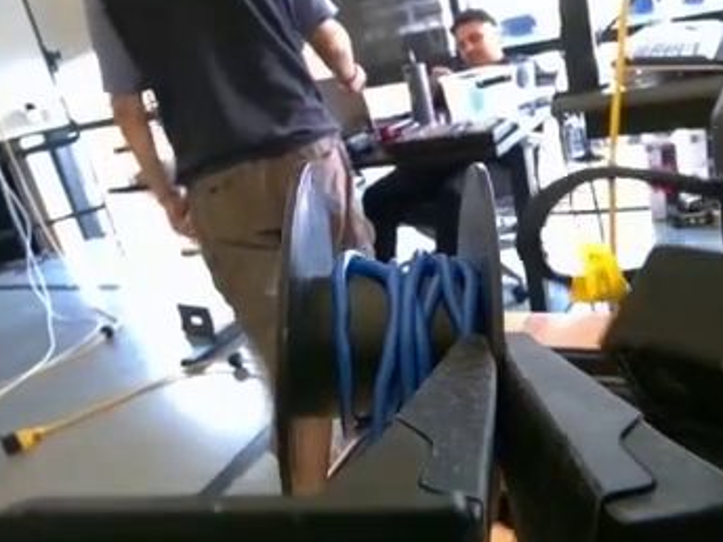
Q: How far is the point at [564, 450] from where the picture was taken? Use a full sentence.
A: From the viewpoint of this photo, the point at [564, 450] is 0.07 m away.
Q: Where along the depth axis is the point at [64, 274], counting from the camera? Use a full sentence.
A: The distance between the lens and the point at [64, 274] is 4.84 m.
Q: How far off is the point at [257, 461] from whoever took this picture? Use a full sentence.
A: From the lens, the point at [257, 461] is about 2.32 m away.
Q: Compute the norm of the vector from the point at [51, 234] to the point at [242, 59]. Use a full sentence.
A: The straight-line distance between the point at [51, 234] and the point at [242, 59] is 4.10 m.
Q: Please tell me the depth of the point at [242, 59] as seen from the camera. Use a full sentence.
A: Looking through the camera, the point at [242, 59] is about 1.40 m away.
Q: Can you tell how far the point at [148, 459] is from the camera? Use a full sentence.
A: Judging by eye, the point at [148, 459] is 2.49 m from the camera.
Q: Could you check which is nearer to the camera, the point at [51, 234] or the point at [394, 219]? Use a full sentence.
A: Of the two, the point at [51, 234] and the point at [394, 219], the one nearest the camera is the point at [394, 219].
